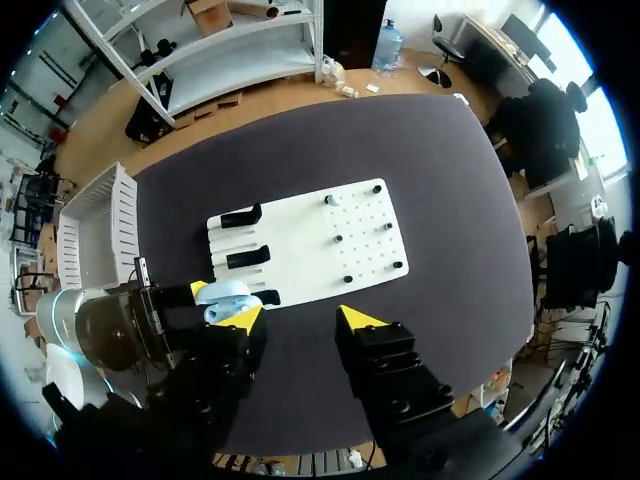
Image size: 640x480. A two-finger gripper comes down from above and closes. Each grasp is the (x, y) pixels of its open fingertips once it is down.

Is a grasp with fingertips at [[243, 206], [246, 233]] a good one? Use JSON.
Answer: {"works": true}

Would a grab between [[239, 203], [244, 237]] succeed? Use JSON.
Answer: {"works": true}

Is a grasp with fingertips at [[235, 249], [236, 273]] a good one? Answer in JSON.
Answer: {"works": true}

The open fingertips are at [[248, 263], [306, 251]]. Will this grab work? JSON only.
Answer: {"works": false, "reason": "slips"}

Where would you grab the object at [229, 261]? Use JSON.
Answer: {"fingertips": [[248, 244], [254, 272]]}

